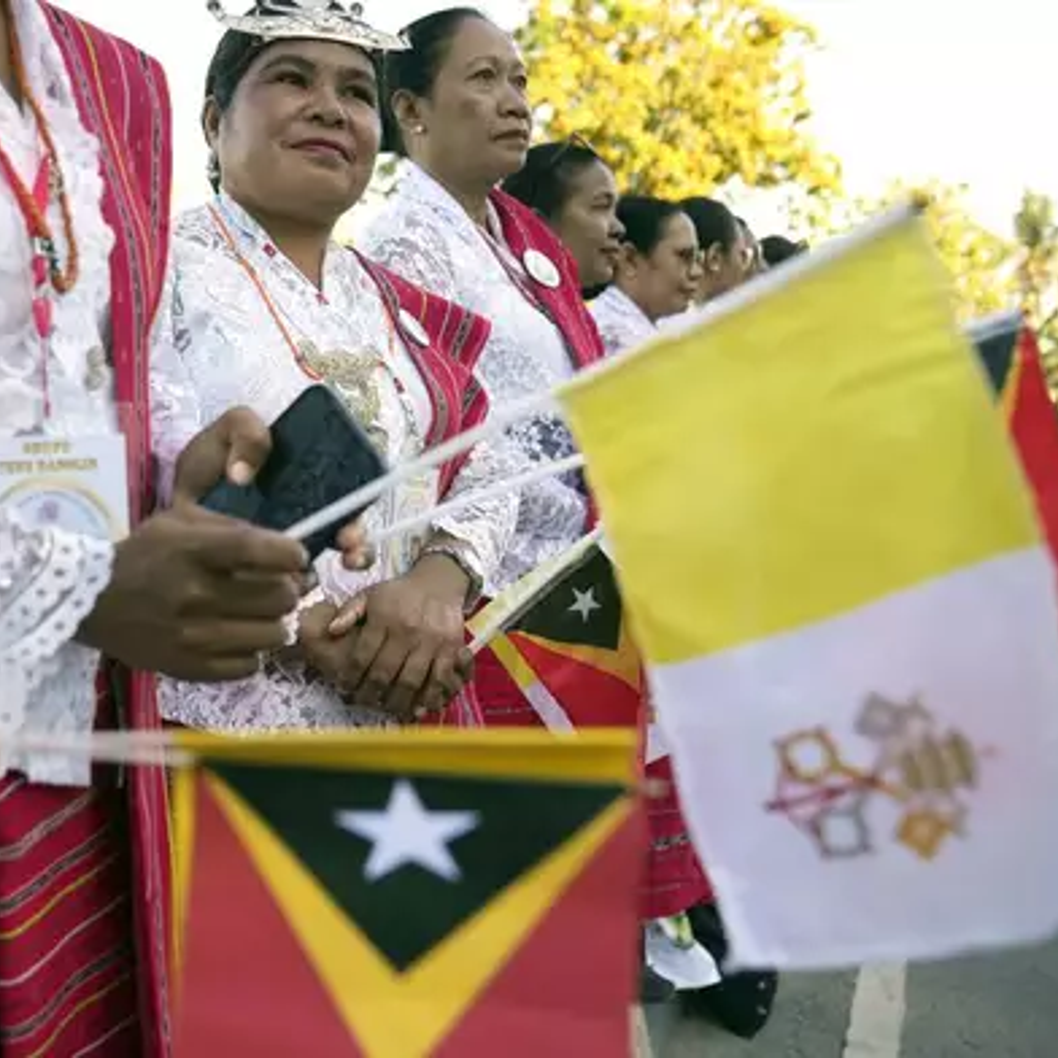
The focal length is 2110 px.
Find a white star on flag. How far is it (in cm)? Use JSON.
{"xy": [408, 835], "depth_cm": 83.5}
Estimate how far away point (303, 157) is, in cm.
160.3
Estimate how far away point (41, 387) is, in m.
1.084
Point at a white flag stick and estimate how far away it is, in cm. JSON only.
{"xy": [419, 465], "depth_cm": 94.8}
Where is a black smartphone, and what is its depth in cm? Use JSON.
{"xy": [306, 470], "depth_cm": 108.8}
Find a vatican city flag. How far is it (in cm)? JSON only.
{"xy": [848, 616], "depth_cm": 87.4}
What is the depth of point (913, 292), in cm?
87.1
